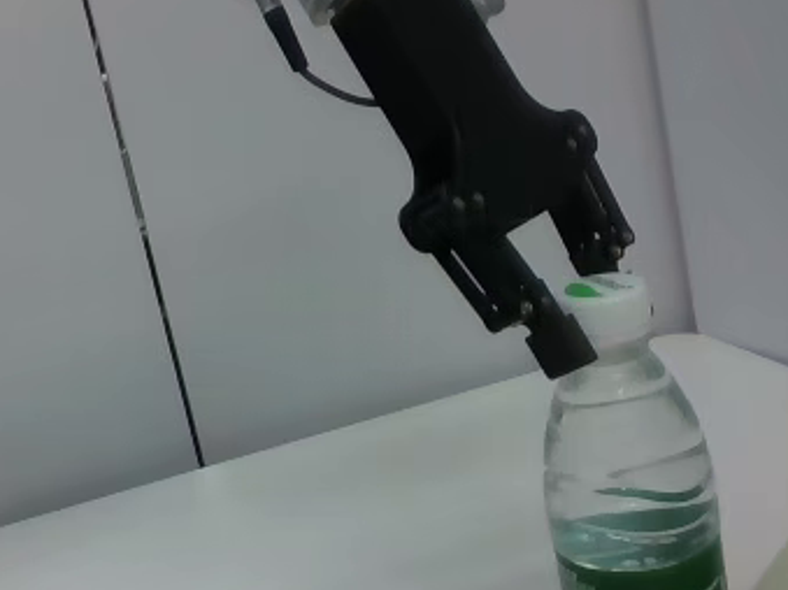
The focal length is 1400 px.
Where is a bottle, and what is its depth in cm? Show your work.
Position in the image: (628, 472)
Edges: (552, 529), (717, 506)
Apparent size = √((717 − 552)² + (529 − 506)²) = 167 px
Real size ≈ 5.7 cm
Depth = focal length × real size ÷ apparent size = 1400 × 5.7 ÷ 167 = 47.8 cm
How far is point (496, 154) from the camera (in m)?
0.46
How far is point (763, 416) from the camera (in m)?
0.80
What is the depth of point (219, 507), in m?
0.85
